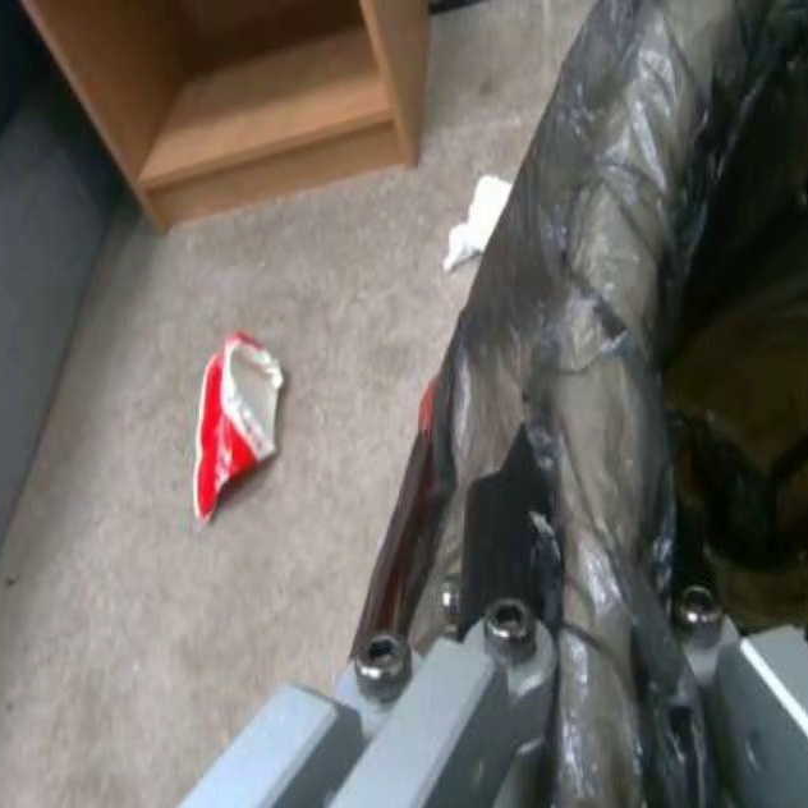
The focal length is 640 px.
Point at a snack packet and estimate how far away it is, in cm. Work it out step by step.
Position in the image: (234, 421)
Endpoints: (198, 424), (276, 433)
Span in the image = √((276 − 198)² + (433 − 424)²) = 79 px
Real span ≈ 8.3 cm
Depth = focal length × real span / span in the image = 640 × 8.3 / 79 = 67.2 cm
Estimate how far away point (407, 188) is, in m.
0.840
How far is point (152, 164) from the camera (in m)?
0.883
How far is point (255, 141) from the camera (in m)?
0.850
